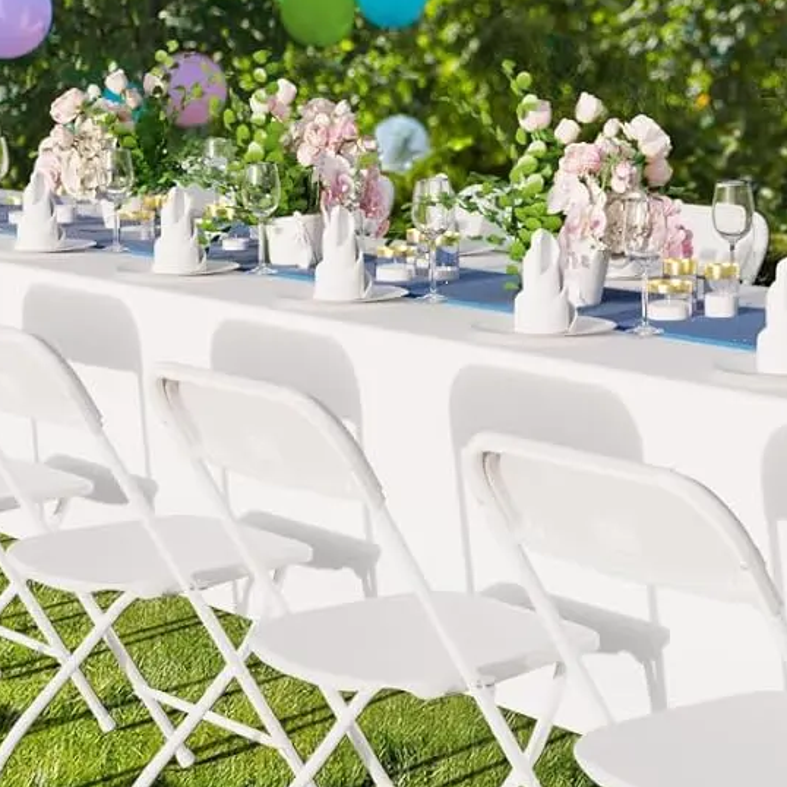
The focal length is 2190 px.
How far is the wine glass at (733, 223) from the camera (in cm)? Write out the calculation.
Opposite edges: (730, 178), (734, 260)
Physical size ≈ 15.1 cm
Size in the image = √((734 - 730)² + (260 - 178)²) = 82 px
Depth = focal length · physical size / size in the image = 2190 · 15.1 / 82 = 403.3 cm
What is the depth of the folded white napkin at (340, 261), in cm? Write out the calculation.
Opposite edges: (345, 208), (337, 304)
Physical size ≈ 18.8 cm
Size in the image = √((345 - 337)² + (304 - 208)²) = 96 px
Depth = focal length · physical size / size in the image = 2190 · 18.8 / 96 = 428.9 cm
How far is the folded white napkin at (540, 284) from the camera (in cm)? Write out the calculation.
Opposite edges: (544, 230), (543, 336)
Physical size ≈ 18.3 cm
Size in the image = √((544 - 543)² + (336 - 230)²) = 106 px
Depth = focal length · physical size / size in the image = 2190 · 18.3 / 106 = 378.1 cm
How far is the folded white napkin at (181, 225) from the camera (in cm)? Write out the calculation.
Opposite edges: (181, 185), (177, 275)
Physical size ≈ 18.9 cm
Size in the image = √((181 - 177)² + (275 - 185)²) = 90 px
Depth = focal length · physical size / size in the image = 2190 · 18.9 / 90 = 459.9 cm
